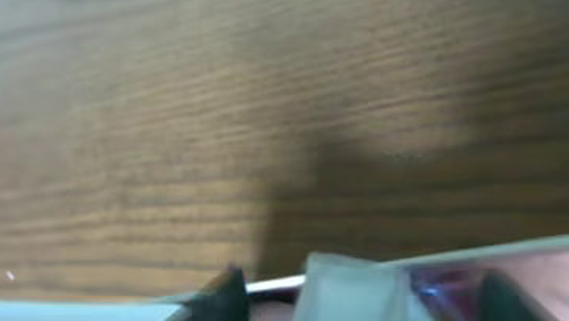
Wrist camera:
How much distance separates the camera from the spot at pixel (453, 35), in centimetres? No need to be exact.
Around 23 centimetres.
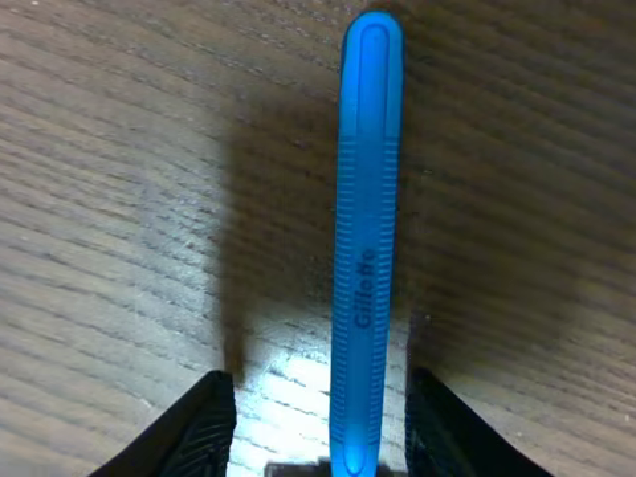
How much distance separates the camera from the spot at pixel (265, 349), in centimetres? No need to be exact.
Around 10 centimetres.
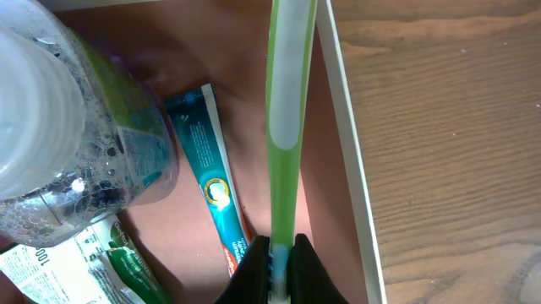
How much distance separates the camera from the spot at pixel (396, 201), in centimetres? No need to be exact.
Around 21 centimetres.
